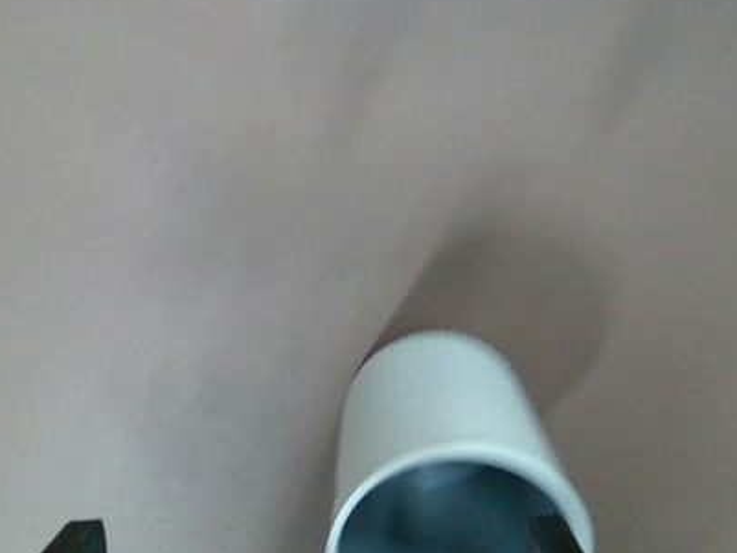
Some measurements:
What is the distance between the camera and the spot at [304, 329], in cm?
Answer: Estimated at 31.1 centimeters.
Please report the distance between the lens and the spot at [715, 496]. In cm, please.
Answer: Roughly 33.4 centimeters from the viewpoint.
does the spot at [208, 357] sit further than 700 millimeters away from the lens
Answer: no
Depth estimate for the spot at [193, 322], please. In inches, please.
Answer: It's about 12.2 inches away.
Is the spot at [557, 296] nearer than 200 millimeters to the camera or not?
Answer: no
